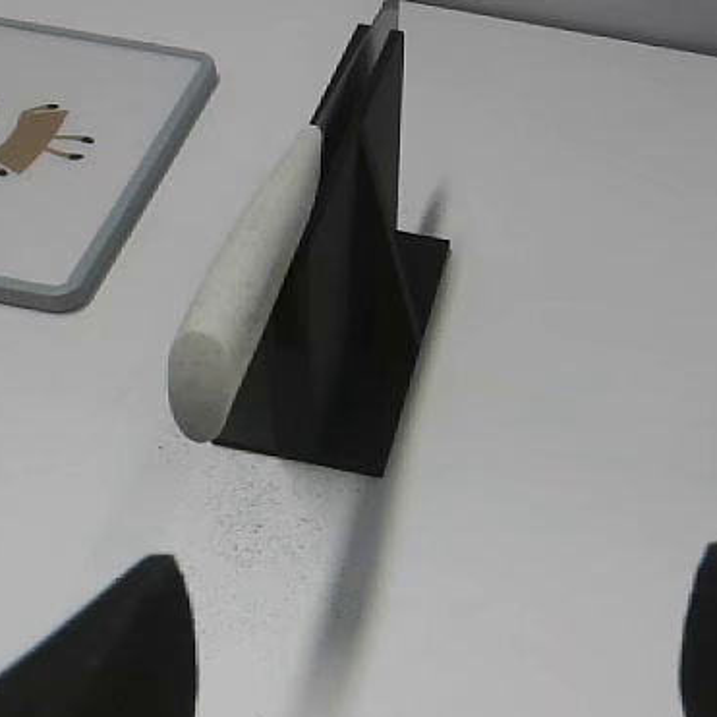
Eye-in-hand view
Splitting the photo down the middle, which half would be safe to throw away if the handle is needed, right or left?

right

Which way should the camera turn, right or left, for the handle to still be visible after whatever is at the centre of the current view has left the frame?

left

